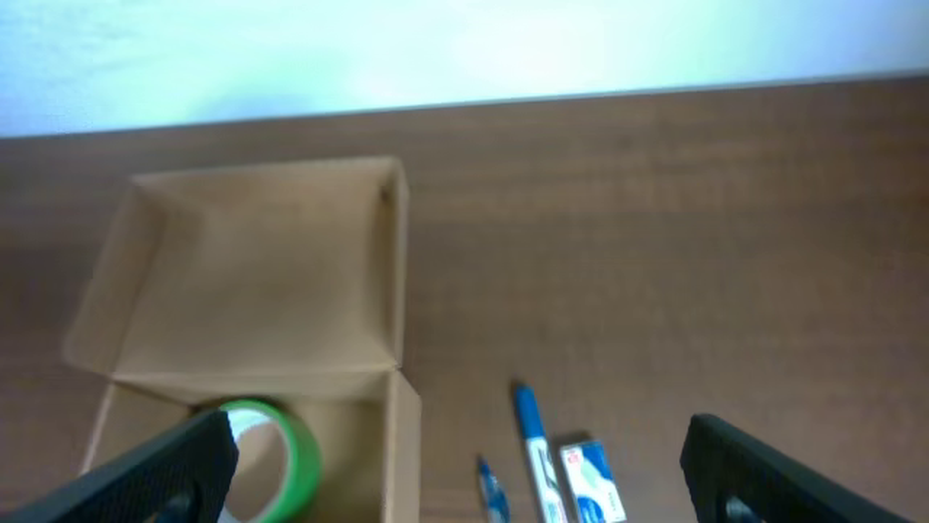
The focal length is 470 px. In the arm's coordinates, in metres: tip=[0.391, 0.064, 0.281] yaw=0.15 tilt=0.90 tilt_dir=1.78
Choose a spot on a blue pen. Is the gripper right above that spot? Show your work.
Blue pen: at (527, 408)
Going straight down, the gripper lands at: (488, 481)
Gap right in the image ≈ 0.031 m
Gap up in the image ≈ 0.051 m
Image right, in the arm's axes = (cos(yaw), sin(yaw)) = (cos(0.15), sin(0.15)) = (0.989, 0.149)
Image up, in the arm's axes = (-sin(yaw), cos(yaw)) = (-0.149, 0.989)
Move = gap right × image right + gap up × image up = 0.031 × (0.989, 0.149) + 0.051 × (-0.149, 0.989) = (0.023, 0.055) m
Goal = tip + move = (0.391, 0.064) + (0.023, 0.055) = (0.414, 0.119) m
Distance to move = √(0.023² + 0.055²) = 0.060 m
Lined up (within 0.02 m)? 0.060 ≥ 0.02, so no
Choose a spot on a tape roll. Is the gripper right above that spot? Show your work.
Tape roll: at (256, 420)
Going straight down, the gripper lands at: (488, 481)
Gap right in the image ≈ -0.182 m
Gap up in the image ≈ 0.042 m
Image right, in the arm's axes = (cos(yaw), sin(yaw)) = (cos(0.15), sin(0.15)) = (0.989, 0.149)
Image up, in the arm's axes = (-sin(yaw), cos(yaw)) = (-0.149, 0.989)
Move = gap right × image right + gap up × image up = -0.182 × (0.989, 0.149) + 0.042 × (-0.149, 0.989) = (-0.186, 0.014) m
Goal = tip + move = (0.391, 0.064) + (-0.186, 0.014) = (0.205, 0.078) m
Distance to move = √((-0.186)² + 0.014²) = 0.187 m
Lined up (within 0.02 m)? 0.187 ≥ 0.02, so no
